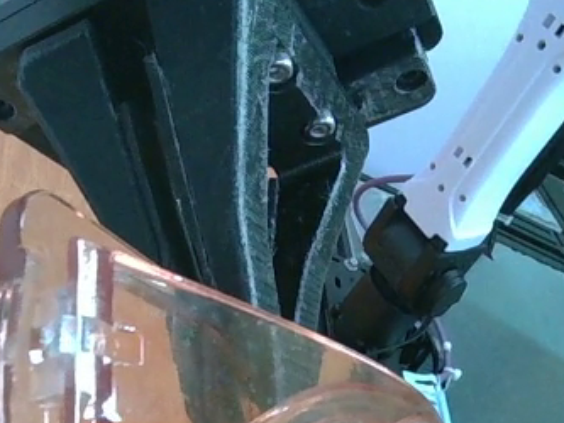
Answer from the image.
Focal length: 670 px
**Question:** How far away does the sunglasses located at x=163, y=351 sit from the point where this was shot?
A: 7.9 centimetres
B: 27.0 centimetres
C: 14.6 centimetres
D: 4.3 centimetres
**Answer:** A

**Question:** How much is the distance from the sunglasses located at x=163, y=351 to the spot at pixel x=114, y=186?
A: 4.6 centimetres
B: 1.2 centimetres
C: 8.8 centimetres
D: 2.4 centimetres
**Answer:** A

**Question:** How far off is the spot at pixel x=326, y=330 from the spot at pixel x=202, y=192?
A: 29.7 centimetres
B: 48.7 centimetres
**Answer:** B

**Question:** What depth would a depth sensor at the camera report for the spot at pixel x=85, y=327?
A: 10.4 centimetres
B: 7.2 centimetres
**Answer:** B

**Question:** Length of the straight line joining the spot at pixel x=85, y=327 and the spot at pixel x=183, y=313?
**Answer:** 1.5 centimetres.

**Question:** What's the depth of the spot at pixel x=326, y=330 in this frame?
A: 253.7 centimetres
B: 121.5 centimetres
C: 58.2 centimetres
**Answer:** C

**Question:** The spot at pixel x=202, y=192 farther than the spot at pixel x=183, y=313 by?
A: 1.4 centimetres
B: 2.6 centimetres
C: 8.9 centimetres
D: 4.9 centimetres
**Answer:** B

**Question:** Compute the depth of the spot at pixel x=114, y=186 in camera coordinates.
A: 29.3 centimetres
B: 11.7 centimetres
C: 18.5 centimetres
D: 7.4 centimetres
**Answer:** B

